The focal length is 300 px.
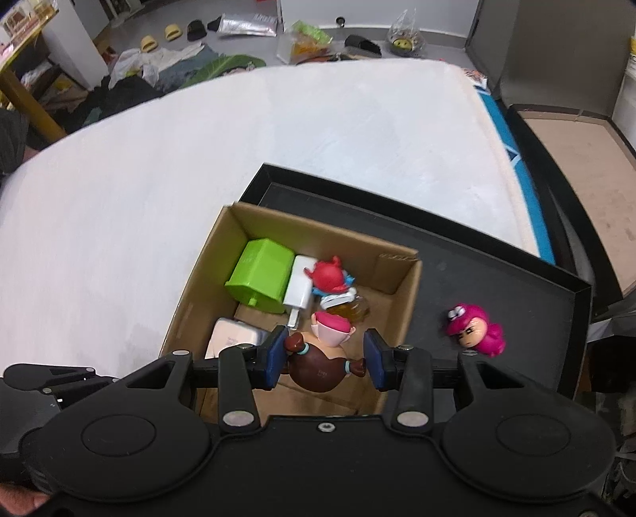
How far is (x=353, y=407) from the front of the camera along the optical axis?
24.5cm

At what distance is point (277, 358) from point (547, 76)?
2.327 ft

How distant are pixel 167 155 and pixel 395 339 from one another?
0.39 metres

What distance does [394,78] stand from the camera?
39.9 cm

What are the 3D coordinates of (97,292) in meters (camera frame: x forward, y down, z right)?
(0.310, 0.039, -0.308)

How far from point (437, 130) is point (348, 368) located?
35.4 centimetres

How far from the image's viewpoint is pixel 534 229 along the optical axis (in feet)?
1.01

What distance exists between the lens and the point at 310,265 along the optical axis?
0.26 metres

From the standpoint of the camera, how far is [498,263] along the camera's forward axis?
298 millimetres

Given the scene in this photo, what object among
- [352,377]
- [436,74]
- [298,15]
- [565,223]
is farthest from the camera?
[298,15]

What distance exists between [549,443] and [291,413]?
24.4cm

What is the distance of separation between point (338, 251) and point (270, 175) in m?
0.16

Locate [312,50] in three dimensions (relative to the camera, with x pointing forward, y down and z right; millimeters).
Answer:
(1023, -908, -61)

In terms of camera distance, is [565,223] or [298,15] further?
[298,15]

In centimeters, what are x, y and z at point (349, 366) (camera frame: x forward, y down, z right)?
(13.2, 4.8, 1.1)

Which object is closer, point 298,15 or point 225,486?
point 225,486

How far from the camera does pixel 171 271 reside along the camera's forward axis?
12.39 inches

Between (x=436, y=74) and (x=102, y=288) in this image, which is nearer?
(x=102, y=288)

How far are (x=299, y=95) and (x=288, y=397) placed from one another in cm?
40.0

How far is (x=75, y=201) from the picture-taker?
0.36 m

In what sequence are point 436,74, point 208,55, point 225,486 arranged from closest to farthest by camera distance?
point 225,486
point 436,74
point 208,55

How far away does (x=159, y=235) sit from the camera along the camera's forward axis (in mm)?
331

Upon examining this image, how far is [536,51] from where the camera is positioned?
0.36 m
